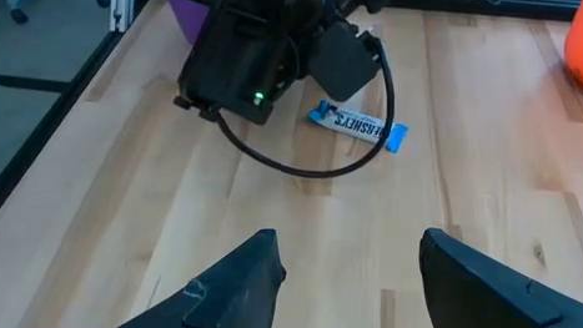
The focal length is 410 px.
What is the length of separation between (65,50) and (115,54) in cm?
172.3

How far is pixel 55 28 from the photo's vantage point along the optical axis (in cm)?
208.0

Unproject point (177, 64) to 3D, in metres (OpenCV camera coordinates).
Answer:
(-0.130, -0.114, 0.480)

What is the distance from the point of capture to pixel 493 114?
414 millimetres

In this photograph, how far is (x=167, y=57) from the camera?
0.487 m

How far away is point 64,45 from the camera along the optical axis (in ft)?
6.476

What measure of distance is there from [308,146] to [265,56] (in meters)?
0.133

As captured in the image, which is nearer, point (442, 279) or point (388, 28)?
point (442, 279)

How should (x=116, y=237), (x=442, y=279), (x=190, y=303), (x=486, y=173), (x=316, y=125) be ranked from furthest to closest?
(x=316, y=125) → (x=486, y=173) → (x=116, y=237) → (x=442, y=279) → (x=190, y=303)

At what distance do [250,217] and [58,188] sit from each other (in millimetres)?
172

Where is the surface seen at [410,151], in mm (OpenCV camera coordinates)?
(114, -12, 383)

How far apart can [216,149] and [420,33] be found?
30.6 cm

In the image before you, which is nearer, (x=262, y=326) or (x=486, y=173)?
(x=262, y=326)

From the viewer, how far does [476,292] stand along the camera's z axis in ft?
0.242

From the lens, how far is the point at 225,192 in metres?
0.358

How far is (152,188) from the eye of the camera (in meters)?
0.362

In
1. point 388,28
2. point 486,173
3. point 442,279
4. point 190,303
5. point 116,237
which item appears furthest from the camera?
point 388,28

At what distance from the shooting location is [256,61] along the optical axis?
0.893 ft

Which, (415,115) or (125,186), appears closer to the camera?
(125,186)

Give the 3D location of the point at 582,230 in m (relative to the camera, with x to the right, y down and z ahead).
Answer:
(0.244, 0.055, 0.320)

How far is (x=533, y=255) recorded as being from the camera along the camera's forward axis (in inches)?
12.11

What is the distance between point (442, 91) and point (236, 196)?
10.01 inches

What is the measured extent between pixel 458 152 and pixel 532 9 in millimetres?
297
